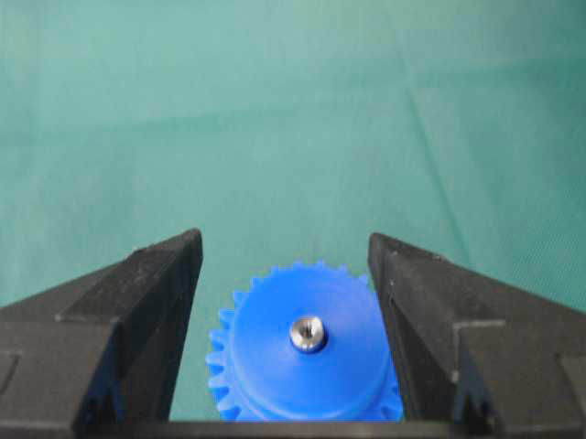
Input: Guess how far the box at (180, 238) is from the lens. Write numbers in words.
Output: No box visible
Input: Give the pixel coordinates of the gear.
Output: (302, 352)
